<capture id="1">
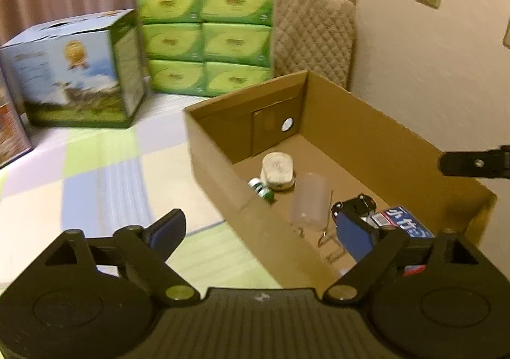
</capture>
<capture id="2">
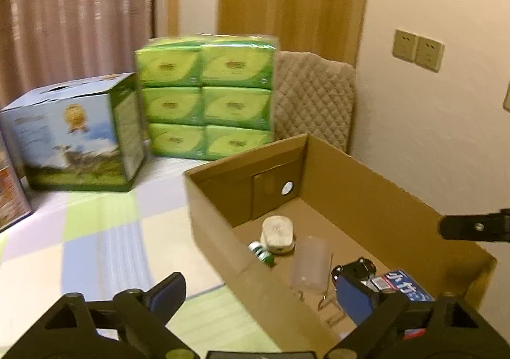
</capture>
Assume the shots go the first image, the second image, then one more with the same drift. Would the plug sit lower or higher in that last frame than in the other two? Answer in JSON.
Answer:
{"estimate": "lower"}
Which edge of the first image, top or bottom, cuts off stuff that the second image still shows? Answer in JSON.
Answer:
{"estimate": "top"}
